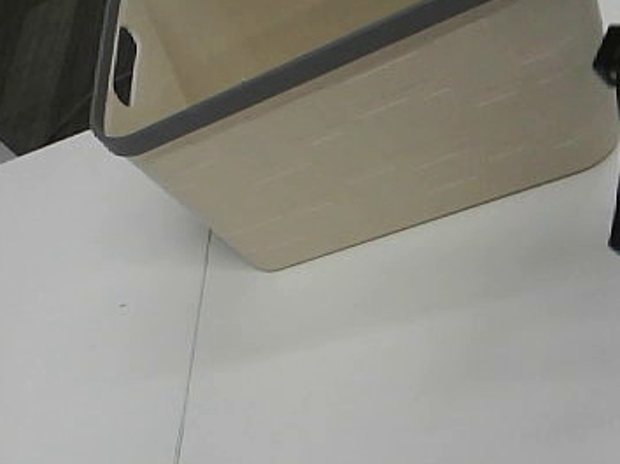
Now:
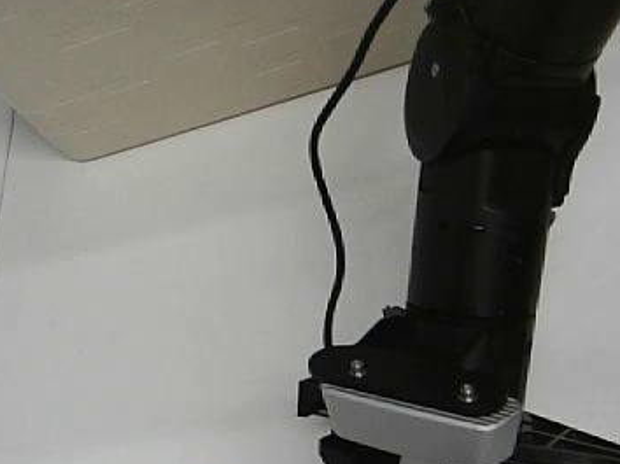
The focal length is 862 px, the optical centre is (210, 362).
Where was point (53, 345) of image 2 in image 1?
[246, 436]
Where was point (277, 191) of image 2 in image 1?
[450, 294]
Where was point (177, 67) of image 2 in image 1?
[356, 190]
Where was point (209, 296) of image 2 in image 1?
[388, 392]
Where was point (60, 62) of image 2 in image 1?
[254, 193]
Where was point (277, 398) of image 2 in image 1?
out of view
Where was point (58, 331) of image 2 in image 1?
[251, 423]
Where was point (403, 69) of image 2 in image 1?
[570, 178]
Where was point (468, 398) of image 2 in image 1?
moved
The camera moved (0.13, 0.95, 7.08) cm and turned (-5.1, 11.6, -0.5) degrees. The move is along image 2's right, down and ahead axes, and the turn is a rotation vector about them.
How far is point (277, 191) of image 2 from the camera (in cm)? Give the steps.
In image 1: (450, 294)
Lens distortion: small
Corrected for the turn = (450, 294) rotated by (5.1, -11.6, 0.5) degrees = (272, 221)
Shift in y = 221 - 191 = 30 px
Pixels from centre = 221 - 362 = -141 px
Depth = (focal length · move down - pixels from centre · move ahead) / shift = (862 · 0.95 - (-141) · 7.08) / 30 = (818.9 - (-998.28)) / 30 = 1817.18 / 30 = 60.6 cm
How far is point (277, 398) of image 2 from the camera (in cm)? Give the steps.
In image 1: out of view, so can't triangulate
Depth by eye ≈ 54.3 cm
